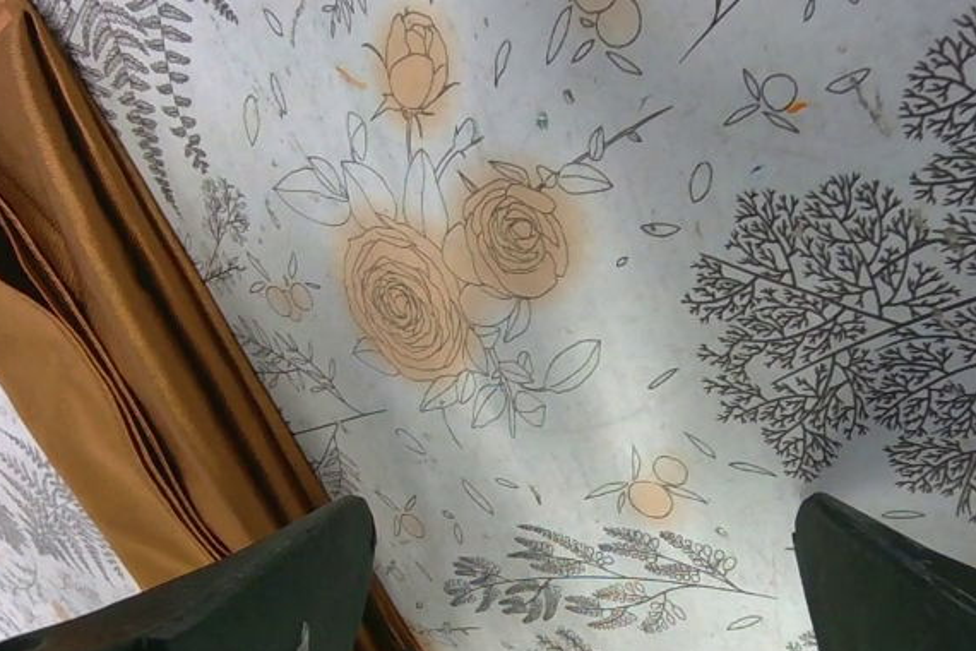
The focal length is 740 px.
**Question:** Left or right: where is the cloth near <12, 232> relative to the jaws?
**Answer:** The cloth near <12, 232> lies to the gripper's left.

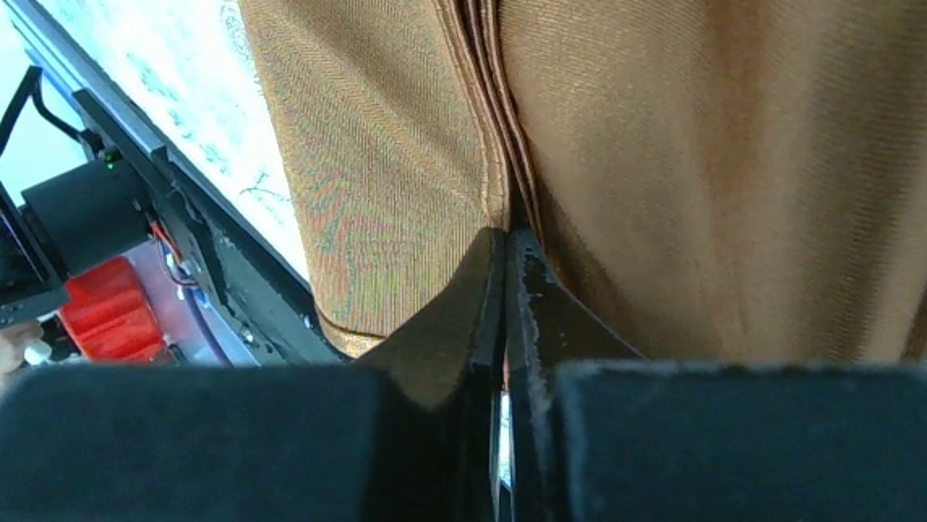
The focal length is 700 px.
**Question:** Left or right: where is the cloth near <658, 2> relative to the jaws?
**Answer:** The cloth near <658, 2> lies to the gripper's right.

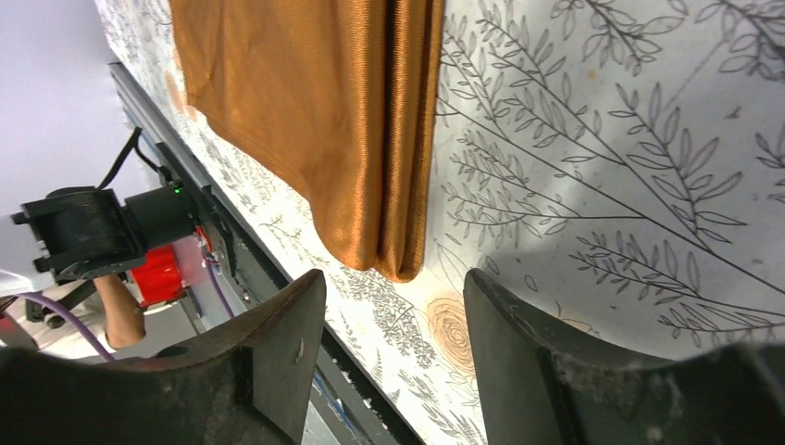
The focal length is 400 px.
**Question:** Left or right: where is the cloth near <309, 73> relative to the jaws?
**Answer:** The cloth near <309, 73> lies to the gripper's left.

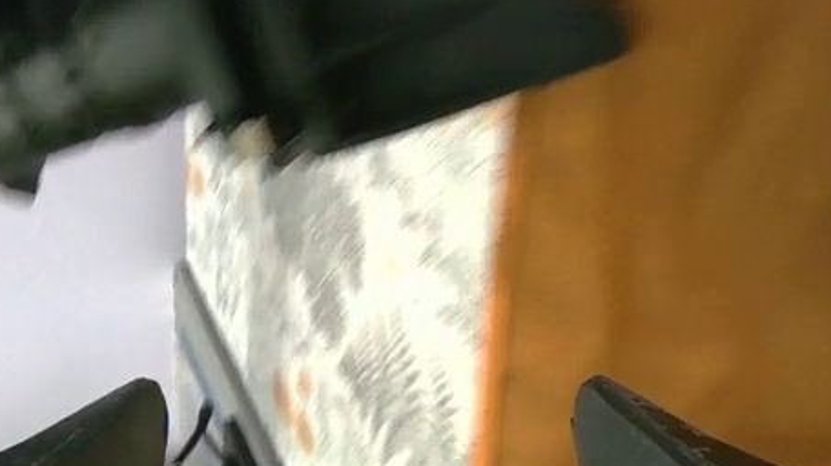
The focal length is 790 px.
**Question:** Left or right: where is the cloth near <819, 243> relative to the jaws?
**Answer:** The cloth near <819, 243> lies to the gripper's right.

